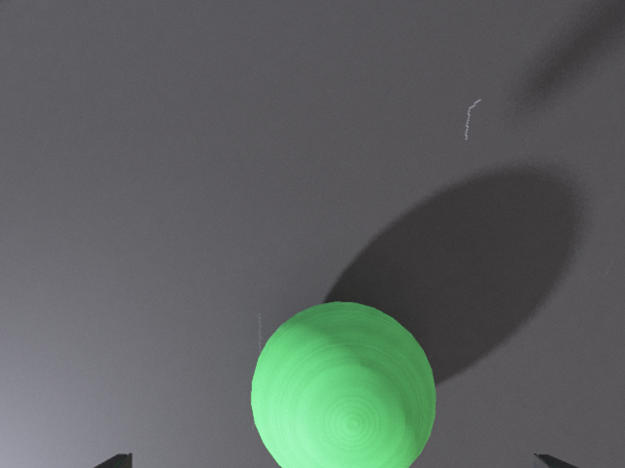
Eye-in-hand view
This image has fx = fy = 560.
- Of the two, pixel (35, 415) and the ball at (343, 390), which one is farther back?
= pixel (35, 415)
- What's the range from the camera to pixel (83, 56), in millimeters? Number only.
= 227
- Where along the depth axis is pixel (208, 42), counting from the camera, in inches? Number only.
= 9.0
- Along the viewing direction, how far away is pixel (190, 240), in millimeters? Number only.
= 229
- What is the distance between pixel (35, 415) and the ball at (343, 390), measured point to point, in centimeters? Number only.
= 14.0
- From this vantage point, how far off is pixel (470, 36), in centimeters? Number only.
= 23.4
